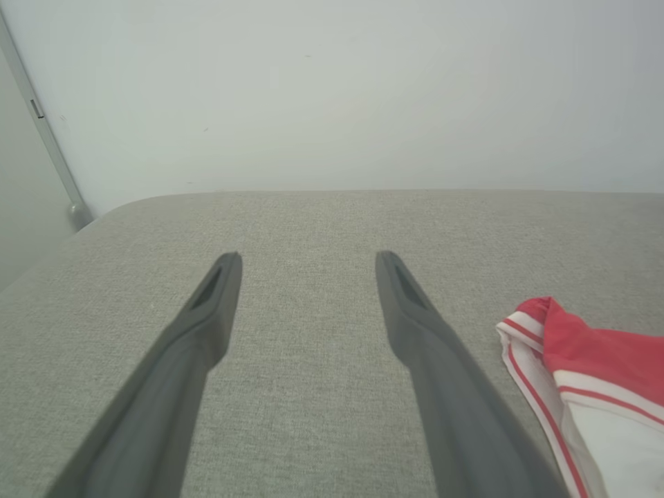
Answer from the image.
### Check whether the distance from the camera to the spot at pixel [609, 37] is below 1.2 metres. Yes or no?
Yes

### Check whether the distance from the camera to the spot at pixel [561, 135] is below 0.8 metres. Yes or no?
Yes

### Check whether the distance from the camera to the spot at pixel [407, 90] is below 0.3 metres. Yes or no?
No

### Check whether the distance from the camera to the spot at pixel [392, 304] is below 0.2 metres. Yes or no?
Yes

### Check whether the distance from the camera to the spot at pixel [301, 67] is below 0.28 metres. Yes or no?
No

### Check whether the distance from the camera to the spot at pixel [195, 352] is below 0.1 metres. Yes or no?
Yes

